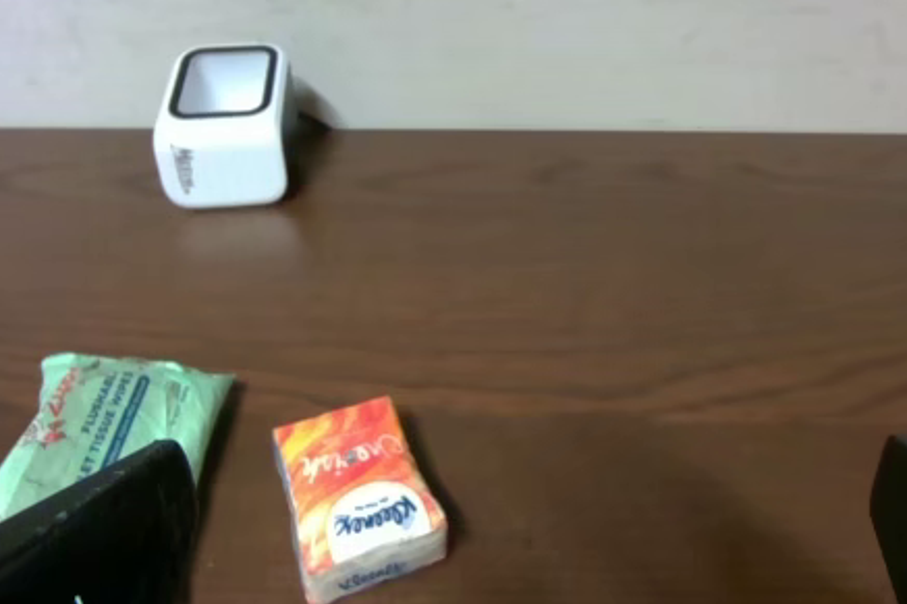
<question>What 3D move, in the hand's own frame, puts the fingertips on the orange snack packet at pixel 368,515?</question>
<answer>57mm to the left, 114mm down, 109mm forward.</answer>
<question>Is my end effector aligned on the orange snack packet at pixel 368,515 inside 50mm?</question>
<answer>No.</answer>
